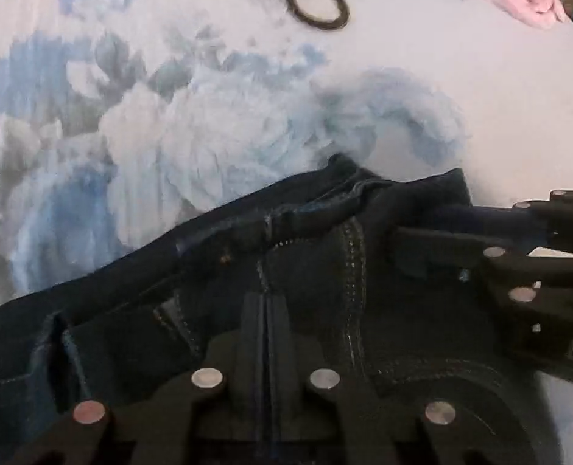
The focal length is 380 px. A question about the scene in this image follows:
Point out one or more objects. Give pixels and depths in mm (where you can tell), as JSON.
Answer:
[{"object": "black hair tie", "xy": [317, 1]}, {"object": "blue floral sheet", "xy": [150, 115], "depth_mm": 165}]

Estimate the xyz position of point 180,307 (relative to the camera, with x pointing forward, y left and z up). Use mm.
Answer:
(127, 37, -27)

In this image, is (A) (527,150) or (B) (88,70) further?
(A) (527,150)

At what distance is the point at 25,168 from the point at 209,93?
0.322 ft

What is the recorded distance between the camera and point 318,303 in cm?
13.4

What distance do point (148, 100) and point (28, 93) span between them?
68 millimetres

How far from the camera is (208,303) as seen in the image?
0.13 metres

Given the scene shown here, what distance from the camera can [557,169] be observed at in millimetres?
237

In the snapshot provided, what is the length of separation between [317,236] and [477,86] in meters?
0.20

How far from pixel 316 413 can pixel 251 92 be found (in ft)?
0.52

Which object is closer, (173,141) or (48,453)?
(48,453)

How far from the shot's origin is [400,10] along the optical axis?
24.5cm

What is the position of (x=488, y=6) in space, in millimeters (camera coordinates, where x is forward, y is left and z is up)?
(296, -214, 226)

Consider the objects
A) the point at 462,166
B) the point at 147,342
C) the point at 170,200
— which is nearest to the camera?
the point at 147,342

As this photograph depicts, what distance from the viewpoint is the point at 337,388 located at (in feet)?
0.25

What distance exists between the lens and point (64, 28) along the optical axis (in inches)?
6.67

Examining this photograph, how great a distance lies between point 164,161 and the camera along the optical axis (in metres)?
0.16

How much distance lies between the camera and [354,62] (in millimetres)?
210
